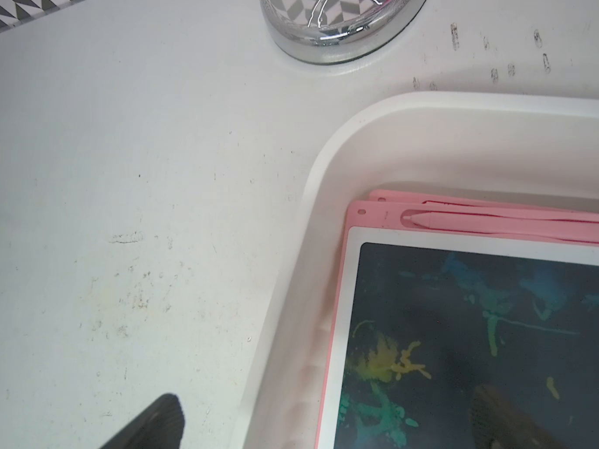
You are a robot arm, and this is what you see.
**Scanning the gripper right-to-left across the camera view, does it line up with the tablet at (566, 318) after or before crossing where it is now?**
Before.

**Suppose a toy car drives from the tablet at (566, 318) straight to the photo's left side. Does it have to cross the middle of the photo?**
Yes.

